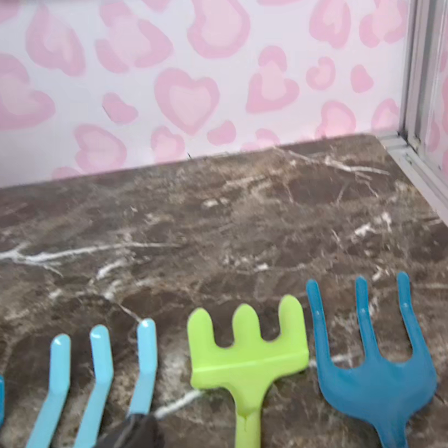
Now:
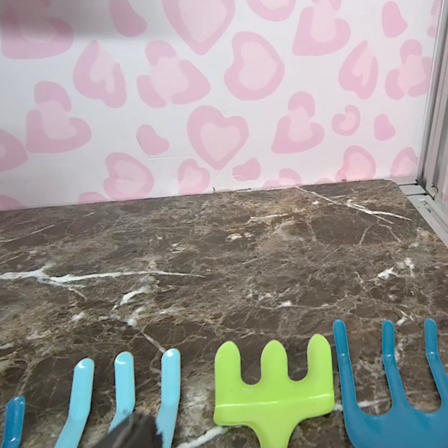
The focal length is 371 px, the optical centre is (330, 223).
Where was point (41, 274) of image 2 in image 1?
[16, 254]
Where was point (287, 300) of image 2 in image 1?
[263, 264]
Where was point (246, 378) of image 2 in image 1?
[222, 342]
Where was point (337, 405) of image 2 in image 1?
[311, 361]
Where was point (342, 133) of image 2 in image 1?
[317, 88]
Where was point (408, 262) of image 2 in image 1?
[385, 217]
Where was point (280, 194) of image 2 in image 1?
[256, 156]
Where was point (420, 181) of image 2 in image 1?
[401, 133]
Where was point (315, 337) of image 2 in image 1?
[286, 298]
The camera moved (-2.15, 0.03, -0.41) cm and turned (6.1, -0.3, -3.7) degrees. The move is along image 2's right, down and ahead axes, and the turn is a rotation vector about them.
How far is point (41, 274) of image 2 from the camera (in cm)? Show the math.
Match in image 1: (16, 254)
Lens distortion: small
Without the rotation = (16, 254) rotated by (-6.1, 0.3, 3.7) degrees = (13, 273)
Parallax in x = 13 - 41 = -28 px
Pixels from centre = 13 - 330 = -317 px
Depth = (focal length × move right - pixels from centre × move ahead) / parallax = (371 × (-2.15) - (-317) × (-0.41)) / (-28) = (-797.65 - 129.97) / (-28) = -927.62 / (-28) = 33.1 cm
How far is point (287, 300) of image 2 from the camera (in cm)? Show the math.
Match in image 1: (263, 264)
Lens distortion: small, but non-square pixels can throw off triangulation
Depth ≈ 31.0 cm
